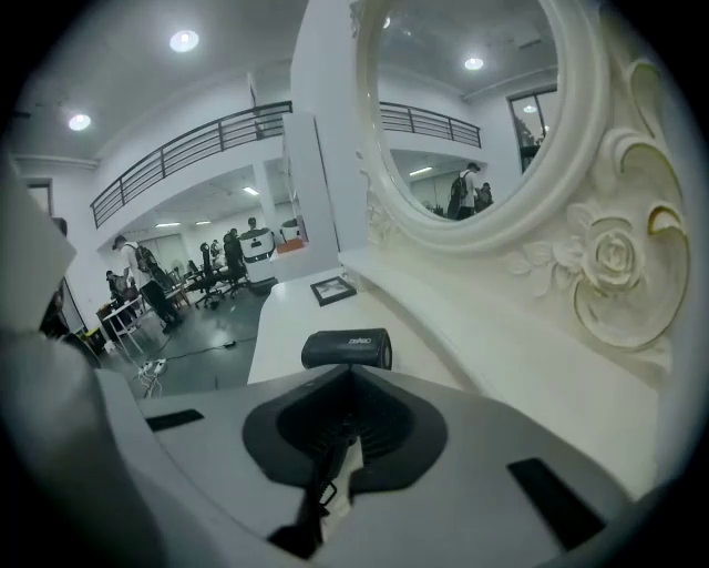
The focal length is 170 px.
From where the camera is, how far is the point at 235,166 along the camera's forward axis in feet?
8.587

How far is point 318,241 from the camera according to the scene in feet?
4.643

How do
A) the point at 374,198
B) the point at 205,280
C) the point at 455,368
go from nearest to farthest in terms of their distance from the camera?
the point at 455,368, the point at 374,198, the point at 205,280

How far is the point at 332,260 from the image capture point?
1.509 metres

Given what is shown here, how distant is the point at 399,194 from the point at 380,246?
178mm

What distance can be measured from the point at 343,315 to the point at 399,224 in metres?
0.265

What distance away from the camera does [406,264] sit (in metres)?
0.418

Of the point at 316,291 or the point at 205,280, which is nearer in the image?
the point at 316,291

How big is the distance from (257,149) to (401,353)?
419.1 cm

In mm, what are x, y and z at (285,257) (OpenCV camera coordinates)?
(-579, -201, 1377)

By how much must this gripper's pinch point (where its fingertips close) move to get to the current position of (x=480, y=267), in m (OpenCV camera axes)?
(0.203, -0.074, 0.115)

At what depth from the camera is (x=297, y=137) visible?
106.1 cm

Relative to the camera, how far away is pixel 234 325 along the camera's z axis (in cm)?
203.1

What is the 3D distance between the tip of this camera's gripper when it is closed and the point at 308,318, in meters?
0.328

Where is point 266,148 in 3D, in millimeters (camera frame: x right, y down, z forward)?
(-1758, -2717, 2668)

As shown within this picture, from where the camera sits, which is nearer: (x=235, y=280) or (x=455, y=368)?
(x=455, y=368)

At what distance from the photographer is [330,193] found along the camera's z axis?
1.272 meters

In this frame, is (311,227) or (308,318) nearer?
(308,318)

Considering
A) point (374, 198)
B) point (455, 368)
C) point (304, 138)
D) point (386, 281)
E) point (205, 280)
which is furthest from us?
point (205, 280)

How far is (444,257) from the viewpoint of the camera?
0.287 metres

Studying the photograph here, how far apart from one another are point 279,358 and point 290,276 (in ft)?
4.077

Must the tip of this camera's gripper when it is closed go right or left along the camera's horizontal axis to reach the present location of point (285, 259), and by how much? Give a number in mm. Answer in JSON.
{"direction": "left", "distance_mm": 574}

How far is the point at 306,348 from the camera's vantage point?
22.0cm

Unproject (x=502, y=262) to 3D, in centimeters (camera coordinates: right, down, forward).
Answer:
(20.4, -2.6, 18.4)

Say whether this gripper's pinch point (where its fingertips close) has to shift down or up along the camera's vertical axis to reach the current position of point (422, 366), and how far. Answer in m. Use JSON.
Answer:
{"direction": "down", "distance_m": 0.083}

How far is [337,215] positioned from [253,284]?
88.64 inches

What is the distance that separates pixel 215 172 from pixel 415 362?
4414 millimetres
